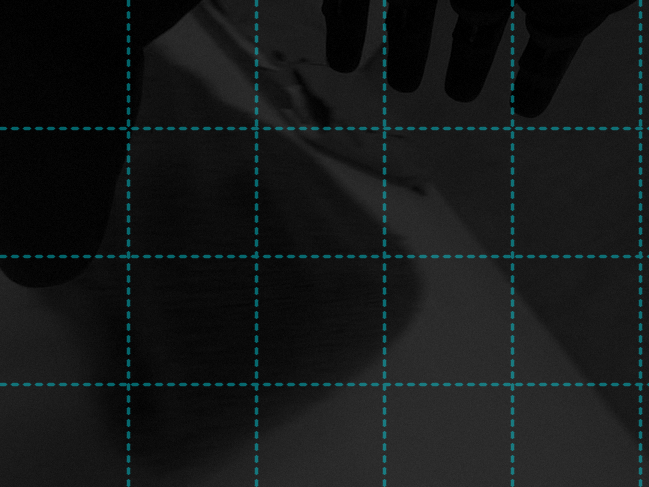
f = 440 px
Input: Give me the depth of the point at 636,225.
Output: 607 millimetres
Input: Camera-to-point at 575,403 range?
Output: 508 millimetres
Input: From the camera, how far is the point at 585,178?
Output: 654 millimetres
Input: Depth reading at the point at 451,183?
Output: 793 millimetres
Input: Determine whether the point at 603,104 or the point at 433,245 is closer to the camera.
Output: The point at 433,245
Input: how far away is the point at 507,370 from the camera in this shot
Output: 426 millimetres
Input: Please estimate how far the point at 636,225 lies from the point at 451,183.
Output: 290 millimetres
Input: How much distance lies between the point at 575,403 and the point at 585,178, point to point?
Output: 333 millimetres
